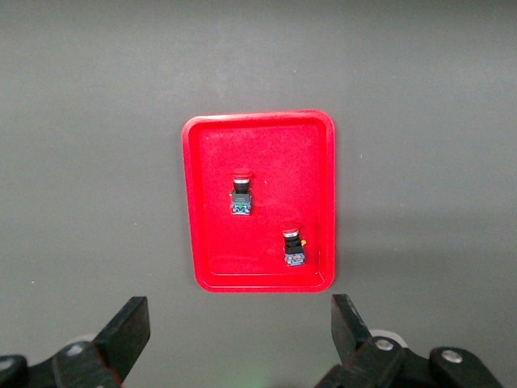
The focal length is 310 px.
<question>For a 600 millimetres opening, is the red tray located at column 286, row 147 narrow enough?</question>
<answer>yes</answer>
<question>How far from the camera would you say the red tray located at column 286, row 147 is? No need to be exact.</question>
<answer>approx. 56 centimetres</answer>
